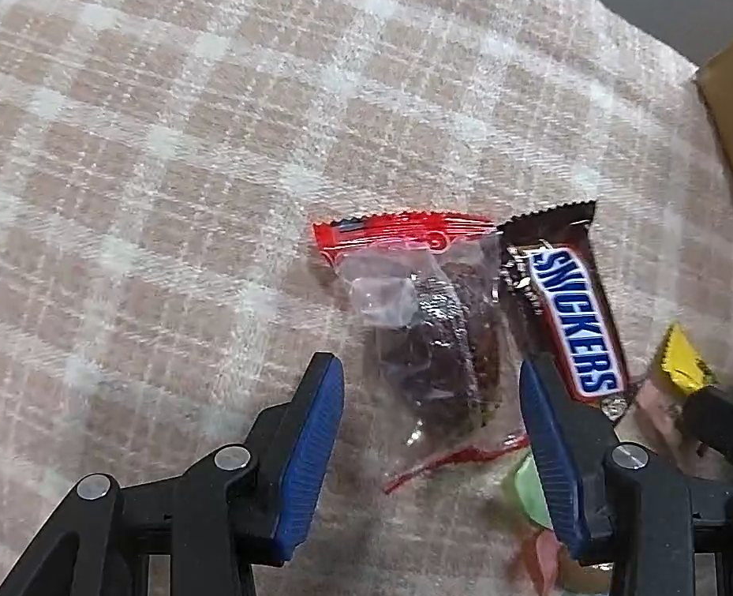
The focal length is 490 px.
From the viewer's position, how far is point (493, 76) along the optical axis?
0.523 ft

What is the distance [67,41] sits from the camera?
0.134 meters

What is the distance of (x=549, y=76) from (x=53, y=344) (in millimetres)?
199

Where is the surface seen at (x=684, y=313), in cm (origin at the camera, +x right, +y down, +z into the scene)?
(12.6, 1.0, 16.5)

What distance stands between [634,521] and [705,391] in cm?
9.0

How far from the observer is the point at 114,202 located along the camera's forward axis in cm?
13.5

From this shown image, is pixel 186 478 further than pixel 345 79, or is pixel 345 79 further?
pixel 345 79

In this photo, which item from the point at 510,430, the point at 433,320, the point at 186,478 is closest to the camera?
the point at 186,478

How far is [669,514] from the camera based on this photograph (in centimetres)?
5.9

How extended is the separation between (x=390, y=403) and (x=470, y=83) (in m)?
0.113

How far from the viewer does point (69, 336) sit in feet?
0.425

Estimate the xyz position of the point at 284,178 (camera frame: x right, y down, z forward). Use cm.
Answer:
(-2.6, -3.6, 14.4)

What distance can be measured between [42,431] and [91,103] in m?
0.106

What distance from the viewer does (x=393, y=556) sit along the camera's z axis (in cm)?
13.8

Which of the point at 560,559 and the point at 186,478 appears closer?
the point at 186,478

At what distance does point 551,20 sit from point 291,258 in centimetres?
14.2

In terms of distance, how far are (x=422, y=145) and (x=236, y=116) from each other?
6.2cm

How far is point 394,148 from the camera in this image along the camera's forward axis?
15.1cm

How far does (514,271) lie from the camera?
0.143 meters

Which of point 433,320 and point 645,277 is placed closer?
point 433,320

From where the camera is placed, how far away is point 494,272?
13.8 cm

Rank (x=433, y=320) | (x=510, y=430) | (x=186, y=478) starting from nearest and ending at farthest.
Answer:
1. (x=186, y=478)
2. (x=433, y=320)
3. (x=510, y=430)

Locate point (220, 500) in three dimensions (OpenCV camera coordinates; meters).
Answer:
(-0.025, 0.033, 0.073)
